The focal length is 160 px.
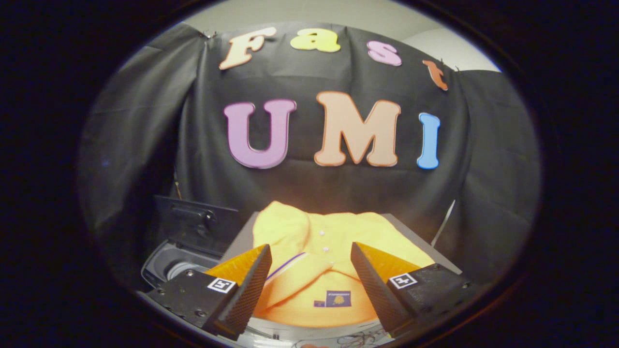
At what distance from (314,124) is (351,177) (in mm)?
265

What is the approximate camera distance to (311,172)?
0.60 meters

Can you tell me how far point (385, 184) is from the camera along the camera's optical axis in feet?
2.00

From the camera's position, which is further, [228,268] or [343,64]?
[343,64]

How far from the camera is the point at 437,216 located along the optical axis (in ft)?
2.18

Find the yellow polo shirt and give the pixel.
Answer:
(319, 241)

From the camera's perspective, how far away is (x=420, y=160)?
580 mm

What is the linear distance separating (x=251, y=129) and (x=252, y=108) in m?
0.09

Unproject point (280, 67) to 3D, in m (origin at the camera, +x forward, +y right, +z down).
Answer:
(0.465, -0.134, -0.515)

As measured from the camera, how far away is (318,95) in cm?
49.8

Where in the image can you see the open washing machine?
(169, 266)

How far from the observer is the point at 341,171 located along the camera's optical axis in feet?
1.95

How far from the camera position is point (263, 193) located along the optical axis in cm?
63.2

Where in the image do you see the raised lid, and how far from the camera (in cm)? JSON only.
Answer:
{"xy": [193, 222], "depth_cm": 36.6}

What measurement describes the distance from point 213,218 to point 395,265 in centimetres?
45.4

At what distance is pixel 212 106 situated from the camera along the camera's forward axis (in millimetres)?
524

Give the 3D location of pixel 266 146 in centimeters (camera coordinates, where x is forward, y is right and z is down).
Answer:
(57.6, -18.1, -14.8)

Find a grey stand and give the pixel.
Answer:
(417, 241)

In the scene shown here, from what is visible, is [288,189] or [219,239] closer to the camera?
[219,239]

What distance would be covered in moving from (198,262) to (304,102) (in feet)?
2.53

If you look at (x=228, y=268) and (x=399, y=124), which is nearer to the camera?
(x=228, y=268)
